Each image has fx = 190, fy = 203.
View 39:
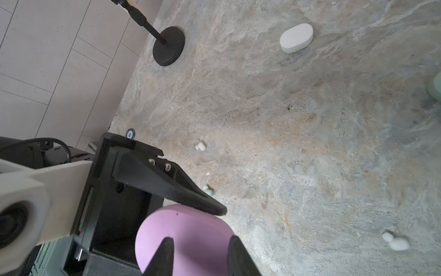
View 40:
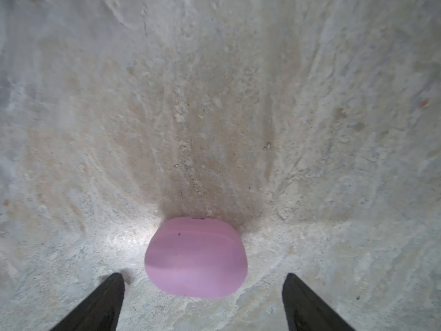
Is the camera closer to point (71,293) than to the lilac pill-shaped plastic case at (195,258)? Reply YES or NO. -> NO
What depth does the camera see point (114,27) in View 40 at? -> 9.9cm
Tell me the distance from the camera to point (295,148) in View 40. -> 11.9cm
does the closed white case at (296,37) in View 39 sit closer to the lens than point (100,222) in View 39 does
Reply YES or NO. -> NO
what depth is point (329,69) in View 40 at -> 11.1cm
